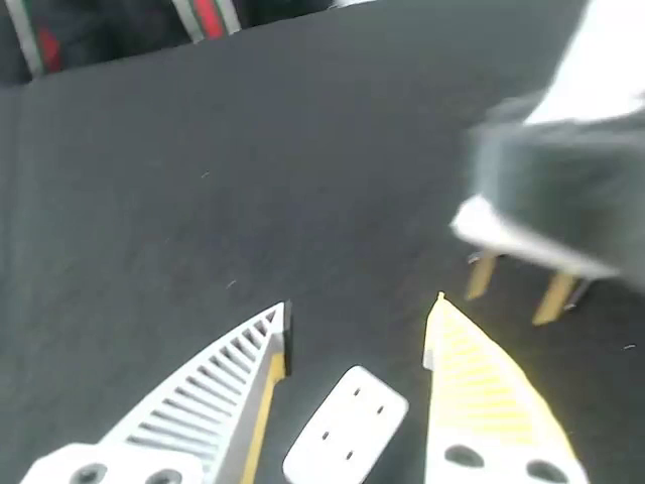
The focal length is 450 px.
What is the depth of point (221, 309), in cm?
29.4
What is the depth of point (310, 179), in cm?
36.2
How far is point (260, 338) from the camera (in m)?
0.115
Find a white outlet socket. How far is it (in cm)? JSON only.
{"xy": [345, 433], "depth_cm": 22.9}
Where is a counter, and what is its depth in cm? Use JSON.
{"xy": [152, 202], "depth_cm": 37.7}
